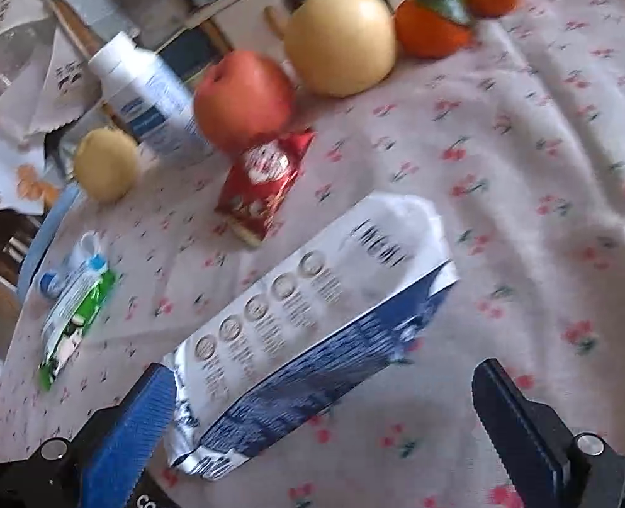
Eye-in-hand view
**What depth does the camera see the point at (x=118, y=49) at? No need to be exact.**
10 inches

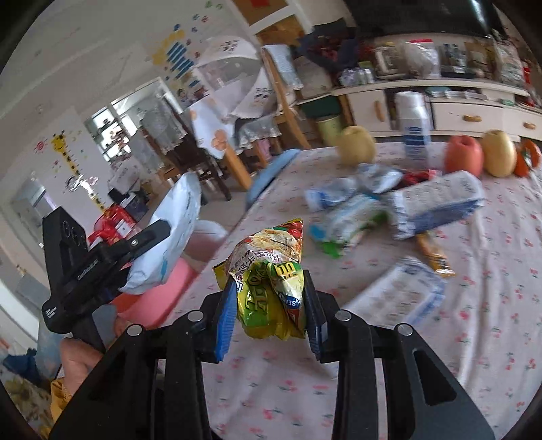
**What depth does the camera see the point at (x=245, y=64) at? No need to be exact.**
41 inches

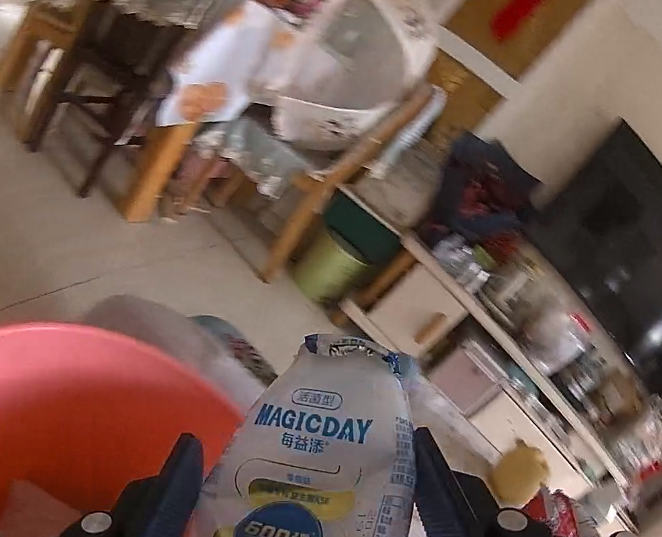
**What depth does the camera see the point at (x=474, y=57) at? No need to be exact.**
60 inches

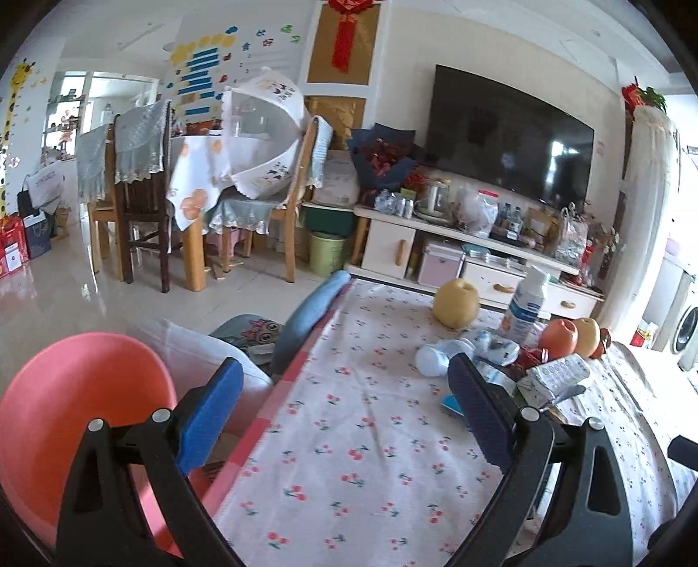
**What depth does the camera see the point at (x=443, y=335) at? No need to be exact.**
15 inches

